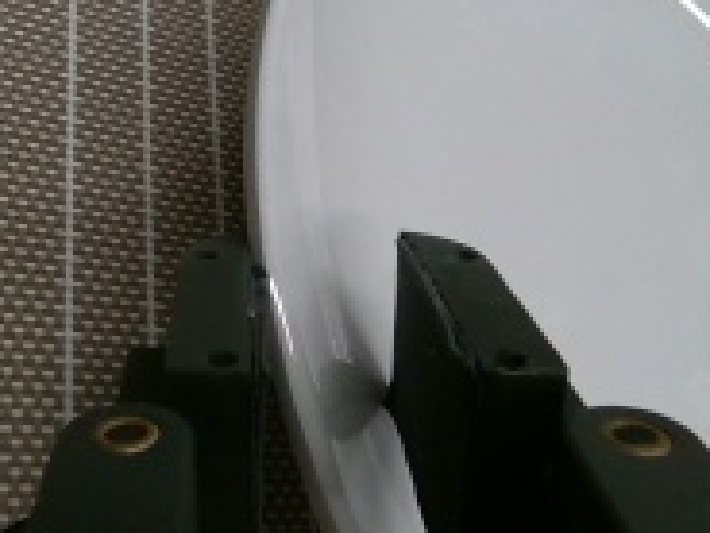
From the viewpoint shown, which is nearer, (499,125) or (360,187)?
(360,187)

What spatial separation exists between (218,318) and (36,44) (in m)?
0.07

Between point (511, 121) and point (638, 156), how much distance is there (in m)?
0.04

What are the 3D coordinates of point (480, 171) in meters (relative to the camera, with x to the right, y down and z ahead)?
(0.023, -0.018, 0.160)

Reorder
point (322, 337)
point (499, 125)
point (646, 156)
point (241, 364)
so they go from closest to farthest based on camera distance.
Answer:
point (241, 364) < point (322, 337) < point (499, 125) < point (646, 156)

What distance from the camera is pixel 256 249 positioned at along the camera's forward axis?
0.09 metres

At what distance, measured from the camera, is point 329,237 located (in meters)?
0.11

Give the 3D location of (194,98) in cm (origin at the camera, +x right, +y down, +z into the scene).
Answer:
(-2.8, -2.9, 14.1)

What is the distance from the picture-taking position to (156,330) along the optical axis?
0.404 feet

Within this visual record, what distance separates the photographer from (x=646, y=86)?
0.20 m

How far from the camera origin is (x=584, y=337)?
165 millimetres

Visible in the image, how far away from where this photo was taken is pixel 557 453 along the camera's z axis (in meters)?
0.07

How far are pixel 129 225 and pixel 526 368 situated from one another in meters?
0.07

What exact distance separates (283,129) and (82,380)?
0.151 feet

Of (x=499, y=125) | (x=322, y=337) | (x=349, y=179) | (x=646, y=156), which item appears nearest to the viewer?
(x=322, y=337)

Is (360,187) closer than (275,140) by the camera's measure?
No

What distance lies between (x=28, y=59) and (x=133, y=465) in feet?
0.28

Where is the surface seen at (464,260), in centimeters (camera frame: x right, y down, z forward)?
(1.2, -0.1, 9.4)

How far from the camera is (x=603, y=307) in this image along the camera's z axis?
171 millimetres

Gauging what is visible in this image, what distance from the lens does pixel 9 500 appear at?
103 mm

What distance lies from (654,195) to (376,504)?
125 mm

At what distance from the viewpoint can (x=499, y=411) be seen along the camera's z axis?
7.4 centimetres
